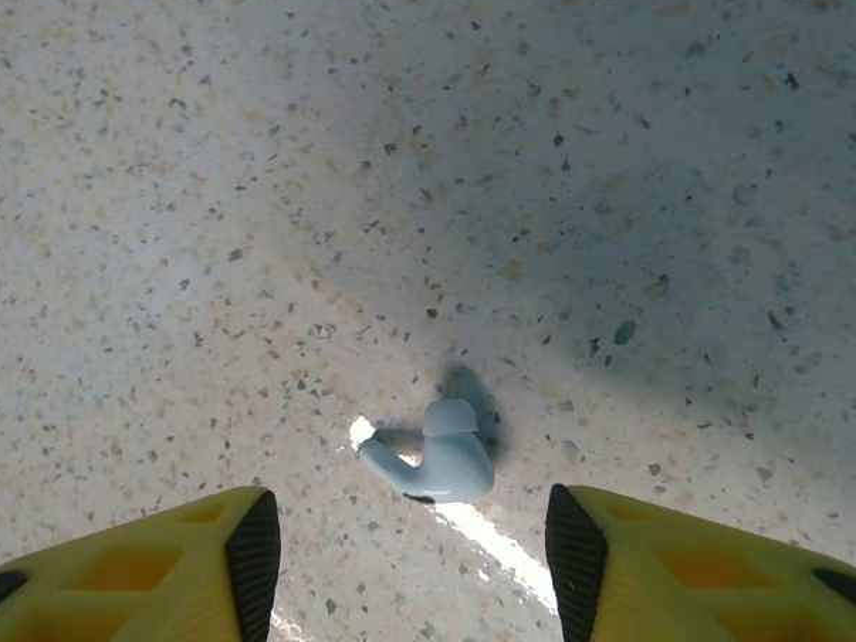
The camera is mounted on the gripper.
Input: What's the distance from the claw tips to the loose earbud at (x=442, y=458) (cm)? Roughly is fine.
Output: 3
